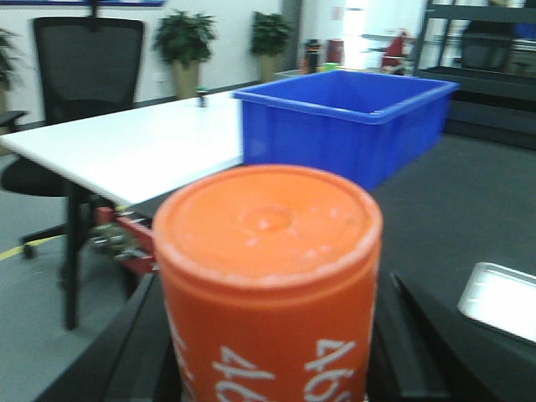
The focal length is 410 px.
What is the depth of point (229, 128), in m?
1.418
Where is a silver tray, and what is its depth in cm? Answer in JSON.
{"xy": [502, 302], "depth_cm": 55.2}
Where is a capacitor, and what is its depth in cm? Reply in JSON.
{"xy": [268, 277], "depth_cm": 6.6}
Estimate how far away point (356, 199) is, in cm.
8.7
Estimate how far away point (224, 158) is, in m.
1.135
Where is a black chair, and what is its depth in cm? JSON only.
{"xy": [79, 75], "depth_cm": 185.6}
